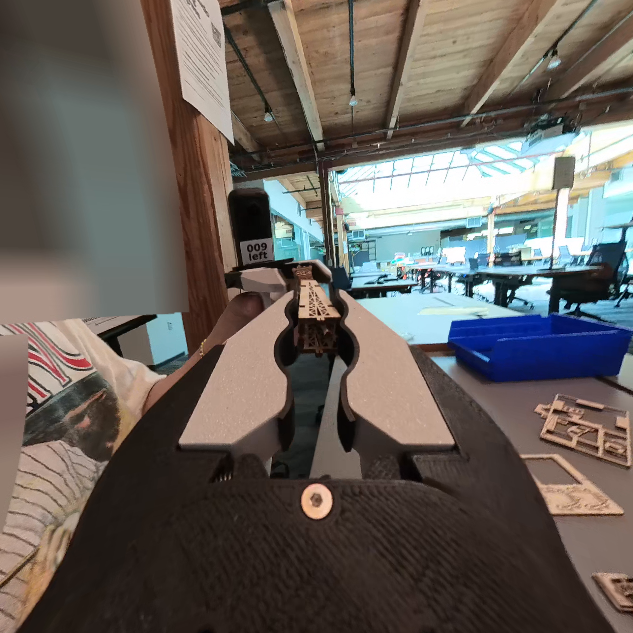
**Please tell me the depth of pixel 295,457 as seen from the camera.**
Around 4.8 feet.

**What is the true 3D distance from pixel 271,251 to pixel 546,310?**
Around 16.7 feet.

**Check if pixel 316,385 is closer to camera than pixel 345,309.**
Nope.

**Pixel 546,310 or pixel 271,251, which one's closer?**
Pixel 271,251.

